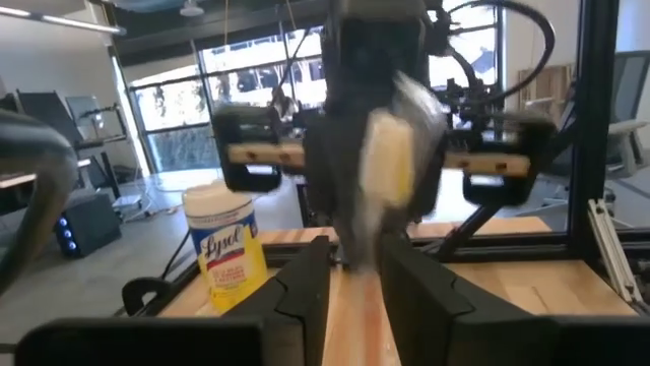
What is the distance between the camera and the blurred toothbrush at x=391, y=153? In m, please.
The depth is 0.11 m.
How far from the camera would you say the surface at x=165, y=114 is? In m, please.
5.18 m or so.
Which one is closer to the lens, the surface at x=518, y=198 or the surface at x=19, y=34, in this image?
The surface at x=518, y=198 is in front.
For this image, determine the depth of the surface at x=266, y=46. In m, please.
Its depth is about 4.57 m.
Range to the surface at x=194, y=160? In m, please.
Roughly 5.27 m.
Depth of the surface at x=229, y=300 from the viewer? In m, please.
0.53 m.
